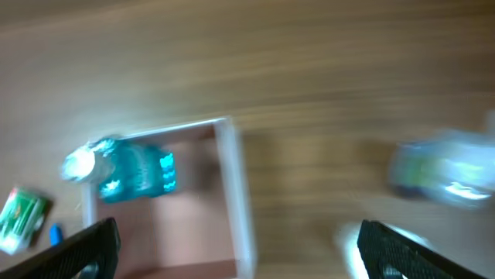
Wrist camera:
How far is the bottle at (129,167) displaced sideways from the gripper fingers in centimetres?
Left 13 cm.
Please estimate the fingertips' distance from the container at (186,228). Answer in centimetres.
Approx. 32 cm.
How far is the bottle at (129,167) in front of your fingers, counting only the gripper's forward direction in centimetres?
Approx. 17 cm.
